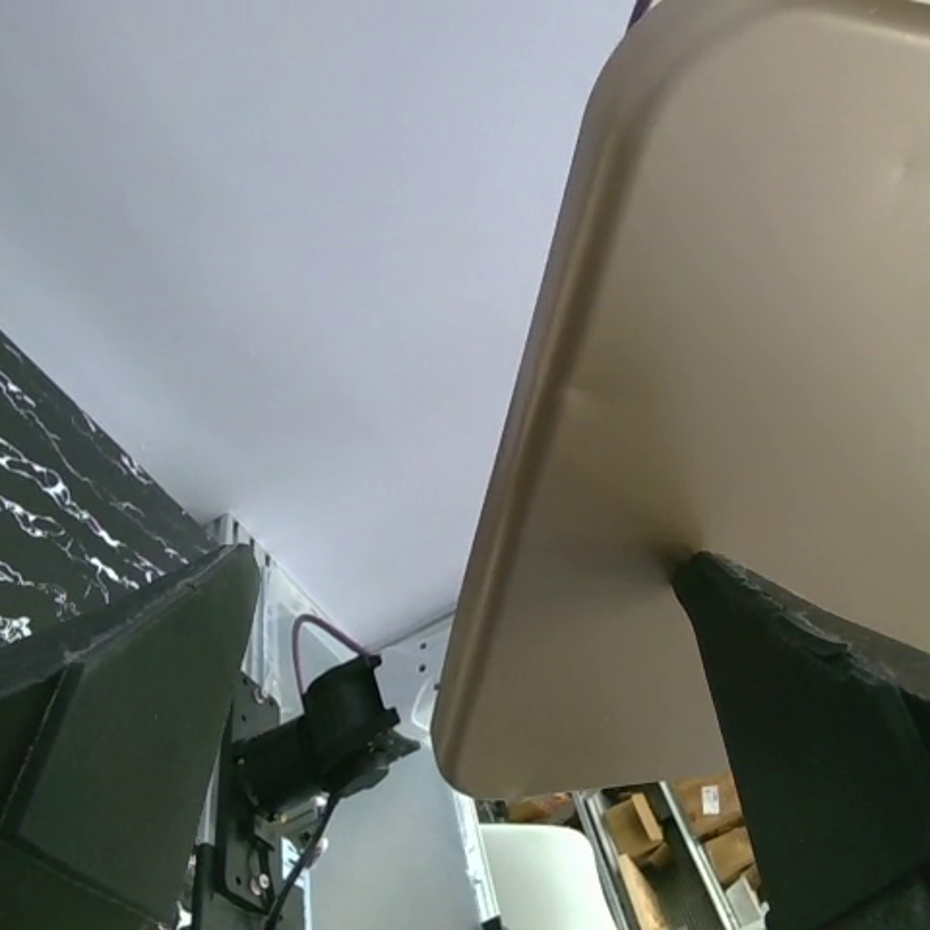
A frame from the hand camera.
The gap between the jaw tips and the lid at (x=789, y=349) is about seven centimetres.
